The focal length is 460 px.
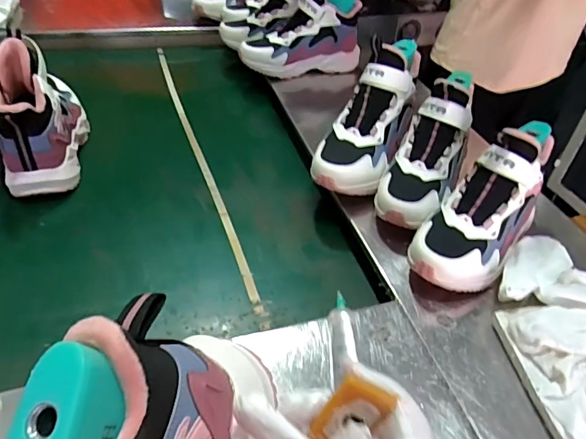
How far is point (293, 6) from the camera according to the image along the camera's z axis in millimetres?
848

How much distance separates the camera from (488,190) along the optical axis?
0.48 metres

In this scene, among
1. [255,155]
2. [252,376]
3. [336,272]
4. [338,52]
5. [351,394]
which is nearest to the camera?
[351,394]

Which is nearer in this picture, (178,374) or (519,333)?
(178,374)

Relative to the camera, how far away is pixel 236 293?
0.52 meters

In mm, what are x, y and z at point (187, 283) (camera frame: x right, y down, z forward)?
(-118, 72, 521)

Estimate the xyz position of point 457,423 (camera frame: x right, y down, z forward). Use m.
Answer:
(0.141, 0.175, 0.386)

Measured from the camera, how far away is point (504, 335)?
1.461 ft

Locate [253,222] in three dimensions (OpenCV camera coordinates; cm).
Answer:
(-5.1, 0.3, 60.2)

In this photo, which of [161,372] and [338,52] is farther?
[338,52]

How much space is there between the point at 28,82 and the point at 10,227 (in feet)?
0.60

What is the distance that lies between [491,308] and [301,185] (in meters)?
0.31

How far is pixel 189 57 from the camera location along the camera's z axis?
0.99 metres

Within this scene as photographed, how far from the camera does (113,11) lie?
113.0cm

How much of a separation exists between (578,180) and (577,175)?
0.02 metres

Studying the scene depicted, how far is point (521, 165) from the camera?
46.8 cm

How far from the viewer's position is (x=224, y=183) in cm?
66.3

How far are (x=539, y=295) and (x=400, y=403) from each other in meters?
0.32

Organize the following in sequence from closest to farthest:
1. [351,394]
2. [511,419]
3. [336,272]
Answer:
[351,394] < [511,419] < [336,272]

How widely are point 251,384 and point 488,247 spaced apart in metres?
0.32

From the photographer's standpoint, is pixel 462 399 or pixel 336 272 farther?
pixel 336 272

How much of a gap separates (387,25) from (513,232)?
1.06 metres

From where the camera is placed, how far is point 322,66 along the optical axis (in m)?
0.87
